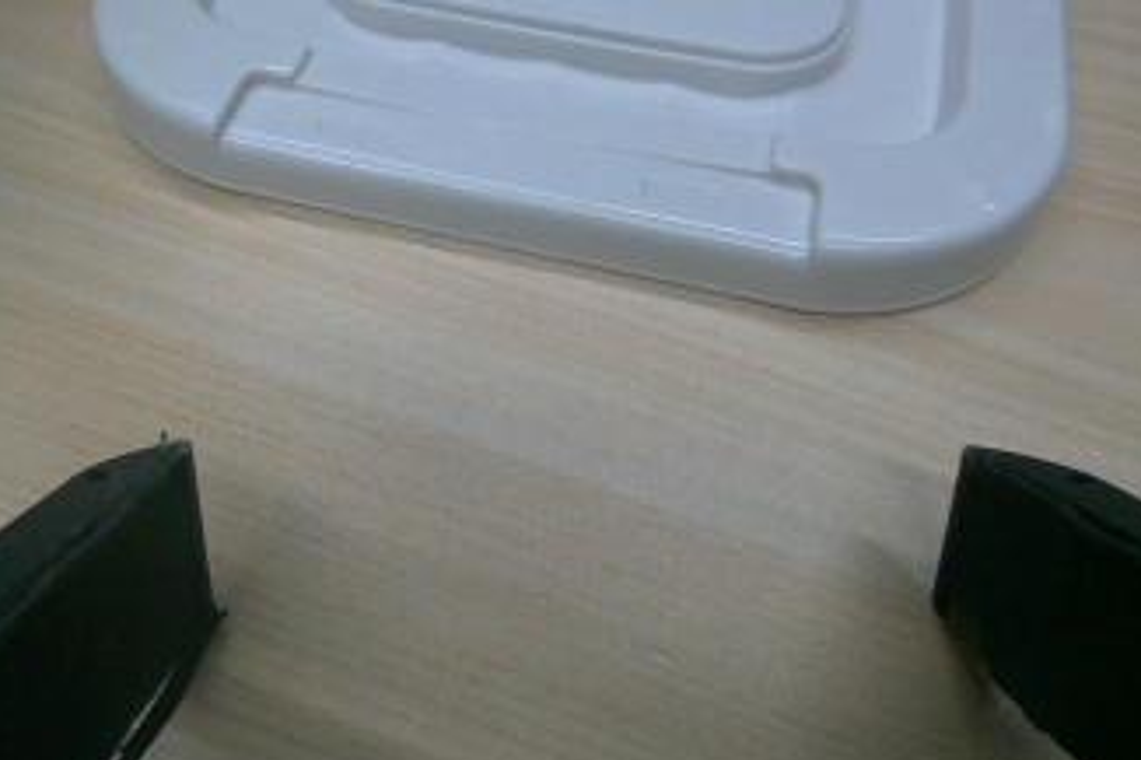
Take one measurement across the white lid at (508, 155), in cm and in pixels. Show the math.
True span ≈ 14.4 cm
Edge pixels: (159, 155), (1062, 155)
Apparent span = 1062 - 159 = 903 px
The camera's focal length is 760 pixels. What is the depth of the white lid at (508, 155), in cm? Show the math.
Distance from the camera = focal length · true span / apparent span = 760 · 14.4 / 903 = 12.1 cm
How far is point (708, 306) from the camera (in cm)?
11.8
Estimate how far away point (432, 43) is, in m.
0.14
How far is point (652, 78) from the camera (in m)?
0.13
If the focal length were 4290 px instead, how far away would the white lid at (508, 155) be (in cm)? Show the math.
Distance from the camera = focal length · true span / apparent span = 4290 · 14.4 / 903 = 68.4 cm
